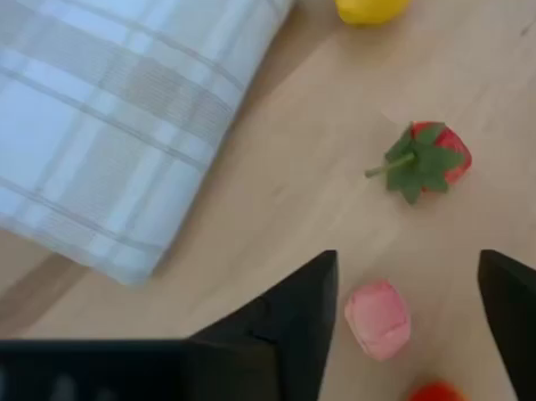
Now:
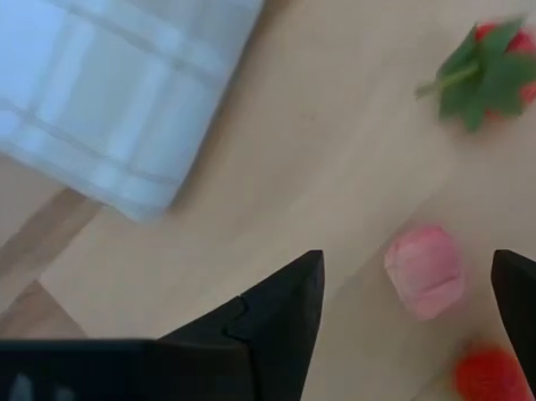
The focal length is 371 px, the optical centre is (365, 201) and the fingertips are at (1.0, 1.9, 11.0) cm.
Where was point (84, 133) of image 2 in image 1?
[85, 210]
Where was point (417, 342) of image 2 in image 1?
[374, 381]
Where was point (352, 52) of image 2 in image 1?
[314, 140]
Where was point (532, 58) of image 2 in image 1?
[454, 149]
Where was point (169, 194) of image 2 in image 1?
[155, 259]
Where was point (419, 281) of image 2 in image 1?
[373, 327]
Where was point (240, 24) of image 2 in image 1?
[222, 119]
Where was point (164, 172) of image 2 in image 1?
[153, 241]
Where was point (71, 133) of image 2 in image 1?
[73, 210]
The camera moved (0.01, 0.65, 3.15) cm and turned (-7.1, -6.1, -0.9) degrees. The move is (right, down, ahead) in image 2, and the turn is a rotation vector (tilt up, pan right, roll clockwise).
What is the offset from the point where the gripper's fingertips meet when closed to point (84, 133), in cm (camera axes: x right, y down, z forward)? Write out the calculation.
Match in image 1: (85, 210)
Lens distortion: small
Without the rotation = (85, 210) rotated by (7.1, 6.1, 0.9) degrees = (142, 161)
Disparity in x = 142 - 84 = 58 px
Pixels from centre = 142 - 365 = -223 px
Depth = (focal length * move right - pixels from centre * move ahead) / disparity = (371 * 0.01 - (-223) * 3.15) / 58 = (3.71 - (-702.45)) / 58 = 706.16 / 58 = 12.2 cm
Right of the camera ≈ -9.4 cm
Down from the camera ≈ -2.3 cm
From the fingertips = (right, down, depth) - fingertips = (-9.4, -2.3, 12.2) - (1.0, 1.9, 11.0) = (-10.4, -4.2, 1.2) cm
Would closing now pinch that exact spot? no
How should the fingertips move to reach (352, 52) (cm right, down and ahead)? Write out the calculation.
Match in image 1: (314, 140)
Lens distortion: small
Without the rotation = (314, 140) rotated by (7.1, 6.1, 0.9) degrees = (354, 92)
Disparity in y = 92 - 52 = 40 px
Pixels from centre = 92 - 201 = -109 px
Depth = (focal length * move down - pixels from centre * move ahead) / disparity = (371 * 0.65 - (-109) * 3.15) / 40 = (241.15 - (-343.35)) / 40 = 584.5 / 40 = 14.6 cm
Right of the camera = (x - centre x) * depth / focal length = (352 - 365) * 14.6 / 371 = -0.5 cm
Down from the camera = (y - centre y) * depth / focal length = (52 - 201) * 14.6 / 371 = -5.9 cm
From the fingertips = (right, down, depth) - fingertips = (-0.5, -5.9, 14.6) - (1.0, 1.9, 11.0) = (-1.5, -7.8, 3.6) cm
Would closing now pinch that exact spot? no
